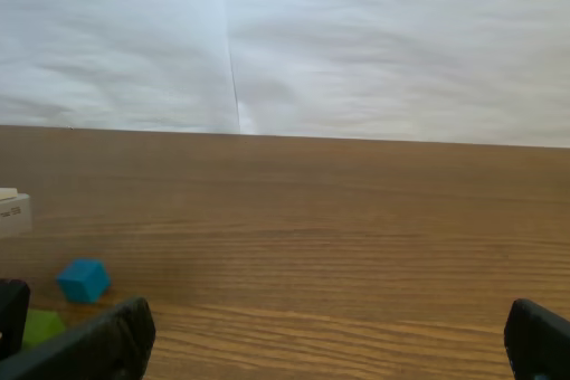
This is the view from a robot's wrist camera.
sideways offset of the blue cube located at <85, 281> from fingertips: 0.215 meters left.
the green cube located at <43, 328> lateral side relative to the gripper: Left.
wrist cam up-down from the gripper's centerline to the green cube located at <43, 328>: 0.135 meters down.
